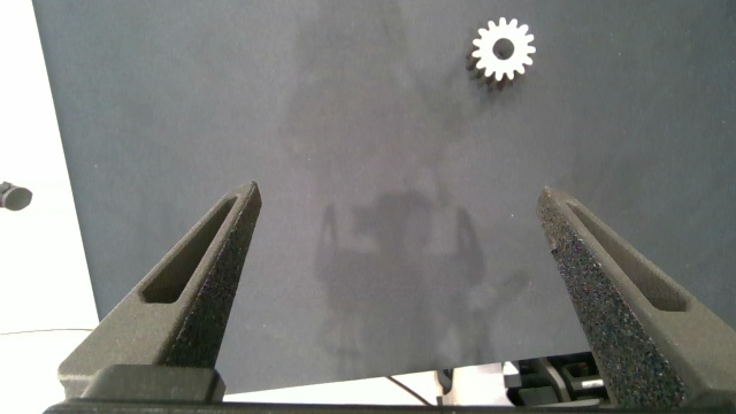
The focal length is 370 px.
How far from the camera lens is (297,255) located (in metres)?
0.301

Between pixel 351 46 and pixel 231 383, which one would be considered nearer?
pixel 351 46

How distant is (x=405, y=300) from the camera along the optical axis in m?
0.297

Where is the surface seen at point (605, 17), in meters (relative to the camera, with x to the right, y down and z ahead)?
(0.175, -0.139, 0.273)

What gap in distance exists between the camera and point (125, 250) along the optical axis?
1.010 feet

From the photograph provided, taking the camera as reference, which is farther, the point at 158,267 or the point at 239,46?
the point at 239,46

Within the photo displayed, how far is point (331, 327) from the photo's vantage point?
30.3 centimetres

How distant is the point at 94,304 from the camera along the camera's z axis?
1.025 ft

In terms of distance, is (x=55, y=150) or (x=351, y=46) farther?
(x=55, y=150)

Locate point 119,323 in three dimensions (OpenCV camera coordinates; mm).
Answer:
(-47, 22, 70)

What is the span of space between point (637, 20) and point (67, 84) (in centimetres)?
44.7

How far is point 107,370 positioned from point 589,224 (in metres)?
0.117

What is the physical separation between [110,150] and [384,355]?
28.0 cm

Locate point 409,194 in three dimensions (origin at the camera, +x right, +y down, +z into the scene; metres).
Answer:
(0.033, -0.009, 0.291)

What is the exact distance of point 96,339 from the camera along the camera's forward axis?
67 millimetres

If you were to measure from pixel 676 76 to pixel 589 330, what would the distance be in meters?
0.276

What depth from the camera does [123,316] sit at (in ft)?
0.235

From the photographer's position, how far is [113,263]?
1.014 feet

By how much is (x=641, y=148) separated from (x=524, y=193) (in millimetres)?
91

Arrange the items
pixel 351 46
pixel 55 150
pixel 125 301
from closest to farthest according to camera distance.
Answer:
pixel 125 301
pixel 351 46
pixel 55 150

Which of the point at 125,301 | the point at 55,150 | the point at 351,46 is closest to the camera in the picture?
the point at 125,301

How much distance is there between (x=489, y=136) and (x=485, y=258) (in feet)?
0.308

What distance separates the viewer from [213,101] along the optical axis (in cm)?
29.6
